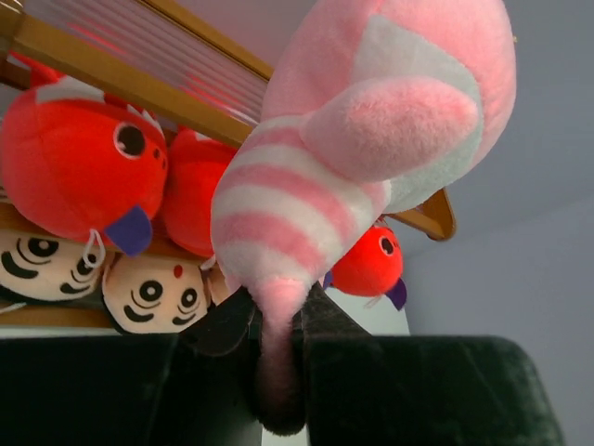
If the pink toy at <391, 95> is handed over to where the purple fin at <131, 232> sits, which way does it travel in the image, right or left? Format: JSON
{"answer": "left"}

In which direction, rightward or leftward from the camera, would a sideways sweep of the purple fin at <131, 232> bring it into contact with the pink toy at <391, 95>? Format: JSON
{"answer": "rightward"}

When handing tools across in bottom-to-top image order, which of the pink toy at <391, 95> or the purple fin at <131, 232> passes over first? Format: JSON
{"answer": "the purple fin"}

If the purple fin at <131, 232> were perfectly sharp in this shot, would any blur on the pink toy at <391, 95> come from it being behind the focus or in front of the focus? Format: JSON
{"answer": "in front of the focus"}

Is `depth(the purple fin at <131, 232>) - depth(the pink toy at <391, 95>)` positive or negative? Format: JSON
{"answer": "positive"}

